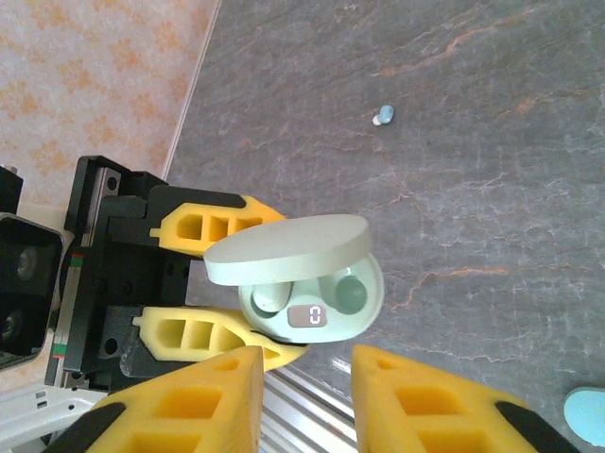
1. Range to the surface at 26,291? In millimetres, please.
Depth: 128 millimetres.
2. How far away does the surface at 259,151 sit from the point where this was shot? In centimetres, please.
Estimated at 56.1 centimetres.
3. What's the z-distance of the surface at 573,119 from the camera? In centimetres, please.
About 34.5 centimetres from the camera.
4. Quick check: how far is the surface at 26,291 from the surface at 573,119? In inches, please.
About 16.9 inches.
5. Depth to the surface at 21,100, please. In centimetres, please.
I'd estimate 55.7 centimetres.
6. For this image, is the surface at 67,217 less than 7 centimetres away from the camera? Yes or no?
no
